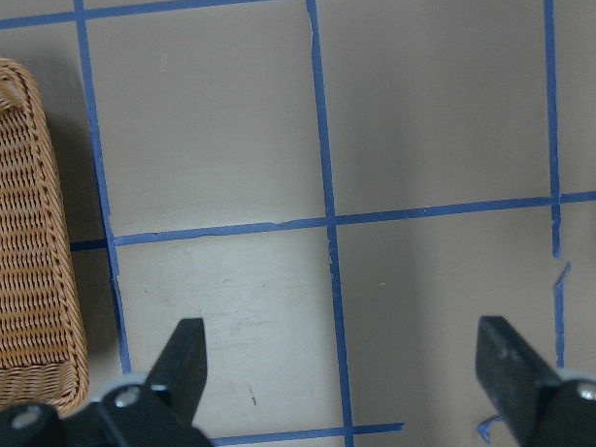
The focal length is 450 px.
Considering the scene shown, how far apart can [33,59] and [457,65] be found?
1.434ft

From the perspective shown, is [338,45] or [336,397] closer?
[338,45]

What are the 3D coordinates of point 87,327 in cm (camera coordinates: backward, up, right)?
(-50.0, -11.3, -22.9)

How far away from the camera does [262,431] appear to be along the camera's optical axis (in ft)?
1.668

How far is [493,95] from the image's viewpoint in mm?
463

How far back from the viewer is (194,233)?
486 millimetres

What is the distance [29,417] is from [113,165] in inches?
16.69

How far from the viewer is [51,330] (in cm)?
47.8

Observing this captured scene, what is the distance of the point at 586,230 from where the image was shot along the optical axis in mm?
475

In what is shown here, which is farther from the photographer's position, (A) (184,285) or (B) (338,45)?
(A) (184,285)

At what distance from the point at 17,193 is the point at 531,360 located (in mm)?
496

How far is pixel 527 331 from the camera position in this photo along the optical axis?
48.8 centimetres

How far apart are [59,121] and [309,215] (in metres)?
0.278

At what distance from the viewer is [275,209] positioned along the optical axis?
48.1cm

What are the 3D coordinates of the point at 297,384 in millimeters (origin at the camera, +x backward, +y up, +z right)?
(-501, -177, 0)

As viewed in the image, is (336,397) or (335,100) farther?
(336,397)

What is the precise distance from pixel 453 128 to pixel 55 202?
0.396 metres

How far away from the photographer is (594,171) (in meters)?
0.468

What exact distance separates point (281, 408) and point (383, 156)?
0.975 feet

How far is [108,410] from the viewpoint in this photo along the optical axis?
9.5cm

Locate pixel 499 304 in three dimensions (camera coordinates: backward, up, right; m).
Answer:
(-0.486, -0.088, 0.217)
